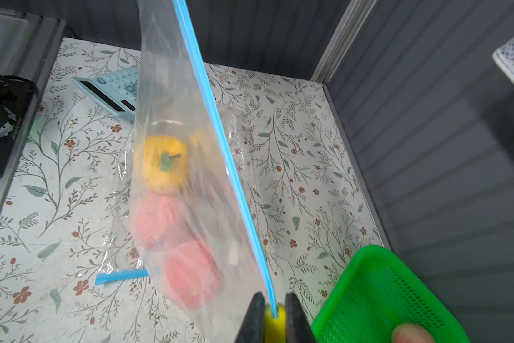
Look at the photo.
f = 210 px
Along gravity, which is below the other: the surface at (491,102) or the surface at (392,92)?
surface at (392,92)
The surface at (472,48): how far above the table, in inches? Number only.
12.3
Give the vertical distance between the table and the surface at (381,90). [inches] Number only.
5.5
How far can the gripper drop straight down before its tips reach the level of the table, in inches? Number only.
12.1
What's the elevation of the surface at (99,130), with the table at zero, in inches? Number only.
0.0
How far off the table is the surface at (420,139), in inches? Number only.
6.6
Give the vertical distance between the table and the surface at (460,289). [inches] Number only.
4.0
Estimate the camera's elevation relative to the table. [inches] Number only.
16.2
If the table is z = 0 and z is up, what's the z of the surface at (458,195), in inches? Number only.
6.9
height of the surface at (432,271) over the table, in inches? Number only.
2.6
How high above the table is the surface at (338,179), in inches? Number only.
0.0
